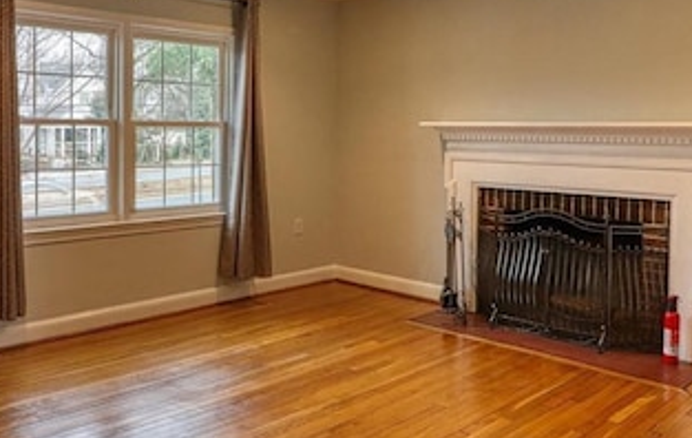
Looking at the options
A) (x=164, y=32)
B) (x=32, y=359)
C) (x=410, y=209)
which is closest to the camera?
(x=32, y=359)

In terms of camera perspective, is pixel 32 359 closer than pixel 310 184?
Yes

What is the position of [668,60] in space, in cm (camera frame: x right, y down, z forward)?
(182, -92, 433)

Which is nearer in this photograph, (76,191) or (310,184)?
(76,191)

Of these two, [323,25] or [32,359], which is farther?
[323,25]

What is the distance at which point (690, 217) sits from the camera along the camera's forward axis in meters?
4.27

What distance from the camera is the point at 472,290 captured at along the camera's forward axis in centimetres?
521

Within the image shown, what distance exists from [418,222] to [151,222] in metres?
2.01

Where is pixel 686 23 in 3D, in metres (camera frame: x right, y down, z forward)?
(1.89, -1.11, 4.24)

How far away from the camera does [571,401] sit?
370 cm

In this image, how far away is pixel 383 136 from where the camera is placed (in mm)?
5684

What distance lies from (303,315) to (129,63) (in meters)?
2.07

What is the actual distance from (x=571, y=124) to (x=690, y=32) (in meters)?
0.81

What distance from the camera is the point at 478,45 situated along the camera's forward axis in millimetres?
5070

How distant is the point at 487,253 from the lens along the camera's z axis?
202 inches

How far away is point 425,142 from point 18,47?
9.65 feet

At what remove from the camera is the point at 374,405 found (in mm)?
3512

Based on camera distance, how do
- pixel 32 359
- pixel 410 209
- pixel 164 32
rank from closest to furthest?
pixel 32 359 < pixel 164 32 < pixel 410 209

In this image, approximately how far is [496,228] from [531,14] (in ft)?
4.73

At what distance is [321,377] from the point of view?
12.7ft

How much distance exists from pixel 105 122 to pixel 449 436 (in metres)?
2.74

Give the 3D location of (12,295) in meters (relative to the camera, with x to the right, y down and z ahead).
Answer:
(-1.85, 0.43, 3.88)

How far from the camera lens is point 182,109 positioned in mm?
4912
